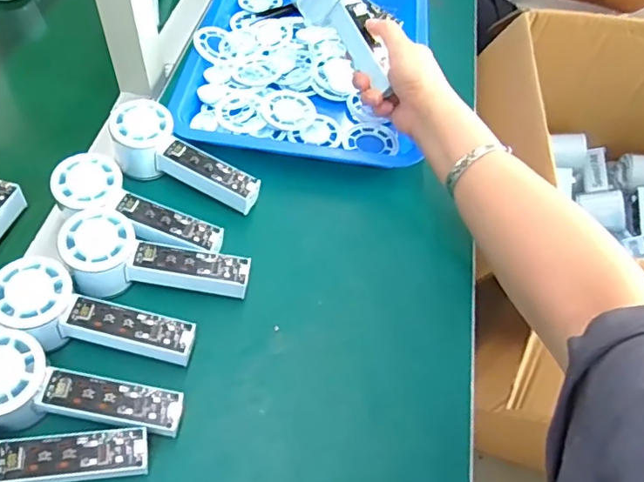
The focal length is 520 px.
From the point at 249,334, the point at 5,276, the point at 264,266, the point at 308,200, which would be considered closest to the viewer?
the point at 5,276

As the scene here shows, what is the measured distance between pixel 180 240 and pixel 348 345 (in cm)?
16.3

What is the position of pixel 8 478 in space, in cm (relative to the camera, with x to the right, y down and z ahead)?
(-19.8, 15.0, 31.1)

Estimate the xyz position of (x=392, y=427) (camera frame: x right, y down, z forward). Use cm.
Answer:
(5.0, 13.8, 40.1)

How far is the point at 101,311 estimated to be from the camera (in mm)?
377

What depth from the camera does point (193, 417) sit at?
1.248ft

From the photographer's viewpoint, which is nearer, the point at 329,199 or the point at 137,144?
the point at 137,144

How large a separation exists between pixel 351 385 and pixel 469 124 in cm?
23.7

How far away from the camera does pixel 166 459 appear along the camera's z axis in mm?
364

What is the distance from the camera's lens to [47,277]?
0.367 metres

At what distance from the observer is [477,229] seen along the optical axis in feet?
1.447

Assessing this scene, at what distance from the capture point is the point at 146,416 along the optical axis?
34.9 centimetres

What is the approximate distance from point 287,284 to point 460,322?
14.7 centimetres

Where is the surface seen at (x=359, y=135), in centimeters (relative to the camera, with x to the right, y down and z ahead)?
(3.7, -11.3, 55.4)

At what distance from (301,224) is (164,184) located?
13.9 centimetres

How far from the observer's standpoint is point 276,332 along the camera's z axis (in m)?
0.429

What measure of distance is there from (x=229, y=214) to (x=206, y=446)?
0.207 metres

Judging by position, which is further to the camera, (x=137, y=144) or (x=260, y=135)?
(x=260, y=135)

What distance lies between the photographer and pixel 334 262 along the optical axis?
18.92 inches

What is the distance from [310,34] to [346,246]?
11.46 inches

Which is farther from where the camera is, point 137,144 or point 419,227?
point 419,227

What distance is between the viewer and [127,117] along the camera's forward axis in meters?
0.459

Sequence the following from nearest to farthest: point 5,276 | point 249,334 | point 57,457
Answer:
point 57,457 < point 5,276 < point 249,334
